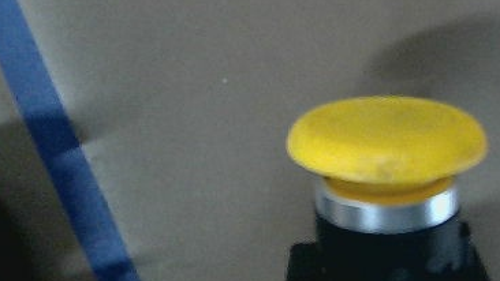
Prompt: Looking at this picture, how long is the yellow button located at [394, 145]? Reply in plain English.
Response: The real-world length of the yellow button located at [394, 145] comes to approximately 4.1 centimeters.

